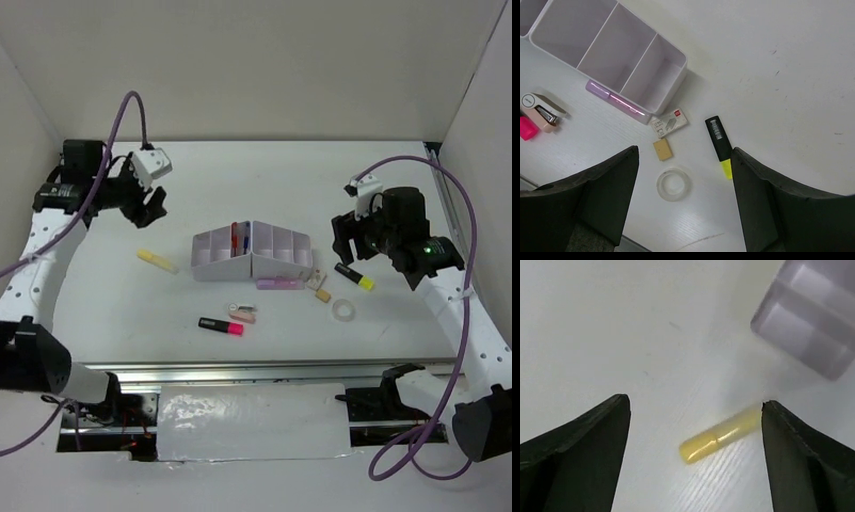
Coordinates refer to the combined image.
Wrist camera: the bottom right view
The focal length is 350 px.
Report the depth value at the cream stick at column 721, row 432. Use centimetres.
38 centimetres
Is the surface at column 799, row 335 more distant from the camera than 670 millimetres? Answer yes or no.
no
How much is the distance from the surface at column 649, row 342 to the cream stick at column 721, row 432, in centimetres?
13 centimetres
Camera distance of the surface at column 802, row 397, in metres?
0.36 metres
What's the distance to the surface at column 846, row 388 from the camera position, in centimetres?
35 centimetres
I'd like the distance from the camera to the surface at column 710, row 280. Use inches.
15 inches
